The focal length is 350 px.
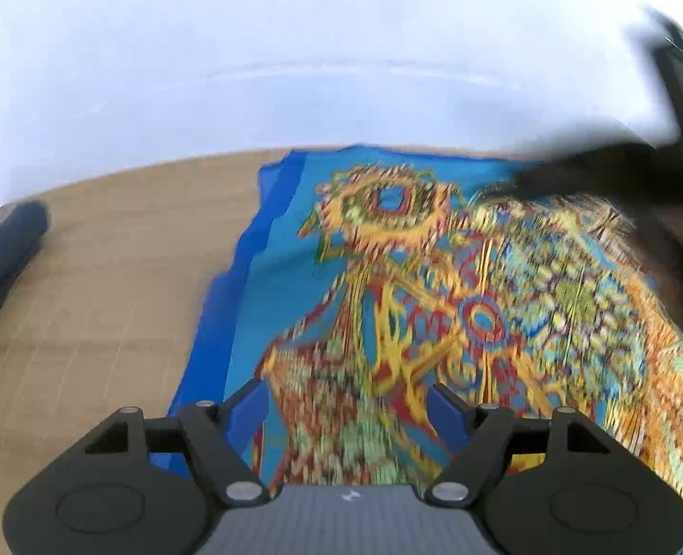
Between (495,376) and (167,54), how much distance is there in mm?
667

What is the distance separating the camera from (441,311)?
0.328 m

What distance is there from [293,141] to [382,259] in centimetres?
35.5

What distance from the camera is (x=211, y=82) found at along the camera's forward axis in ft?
1.698

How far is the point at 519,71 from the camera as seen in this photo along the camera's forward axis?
0.536 m

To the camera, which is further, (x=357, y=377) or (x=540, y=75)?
(x=540, y=75)

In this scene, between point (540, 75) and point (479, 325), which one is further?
point (540, 75)

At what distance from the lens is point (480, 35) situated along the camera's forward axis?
488mm

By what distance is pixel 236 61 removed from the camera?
0.500 meters

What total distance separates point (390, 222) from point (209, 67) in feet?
1.363

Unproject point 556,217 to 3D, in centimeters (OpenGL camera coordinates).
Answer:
(31.9, 9.4, -45.1)

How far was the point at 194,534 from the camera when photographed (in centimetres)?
4.3

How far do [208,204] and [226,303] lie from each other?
22.2 cm

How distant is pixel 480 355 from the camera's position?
291 mm

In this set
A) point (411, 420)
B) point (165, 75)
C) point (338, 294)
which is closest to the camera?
point (411, 420)

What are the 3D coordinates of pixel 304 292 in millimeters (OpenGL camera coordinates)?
(-37, -15, -352)

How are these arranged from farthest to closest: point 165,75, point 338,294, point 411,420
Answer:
1. point 165,75
2. point 338,294
3. point 411,420

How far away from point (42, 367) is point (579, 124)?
3.412 ft

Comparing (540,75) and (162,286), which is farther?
(540,75)

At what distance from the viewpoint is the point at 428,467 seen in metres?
0.223

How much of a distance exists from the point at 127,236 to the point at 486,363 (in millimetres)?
492

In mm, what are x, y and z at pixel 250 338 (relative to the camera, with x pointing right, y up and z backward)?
(-83, -55, -312)

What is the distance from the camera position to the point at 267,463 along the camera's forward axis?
0.227m
